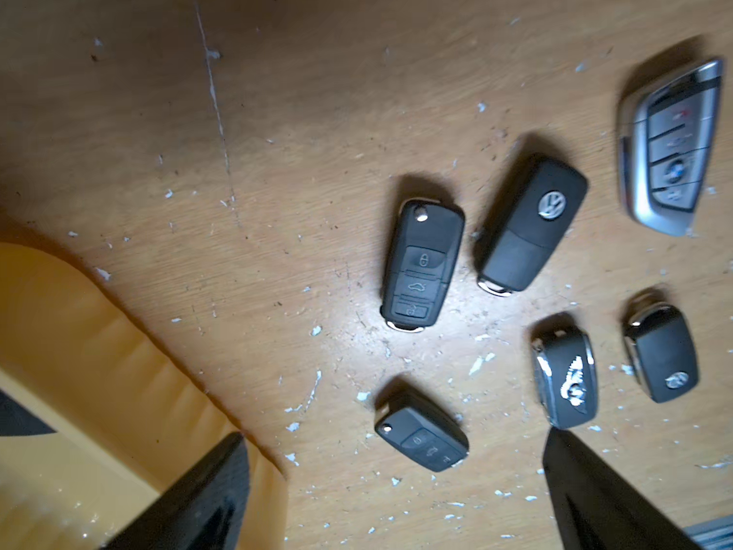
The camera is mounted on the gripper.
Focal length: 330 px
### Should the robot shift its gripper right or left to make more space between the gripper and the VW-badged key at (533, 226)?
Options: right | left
left

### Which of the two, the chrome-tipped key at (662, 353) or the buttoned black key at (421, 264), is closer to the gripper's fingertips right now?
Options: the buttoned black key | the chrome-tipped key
the buttoned black key

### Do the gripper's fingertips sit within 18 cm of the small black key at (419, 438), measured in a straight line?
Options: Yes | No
Yes

